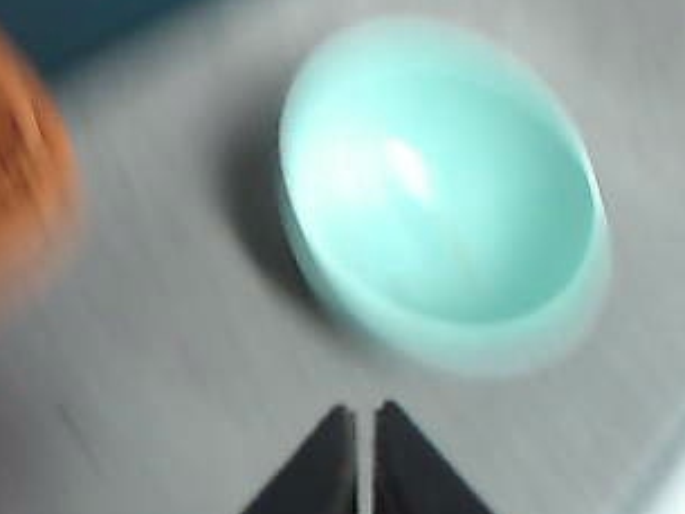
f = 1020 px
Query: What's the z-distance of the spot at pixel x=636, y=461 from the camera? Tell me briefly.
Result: Depth: 39.4 cm.
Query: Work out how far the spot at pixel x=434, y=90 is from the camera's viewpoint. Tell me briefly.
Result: Looks like 39.7 cm.
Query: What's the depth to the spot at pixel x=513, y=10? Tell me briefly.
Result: Around 47.4 cm.
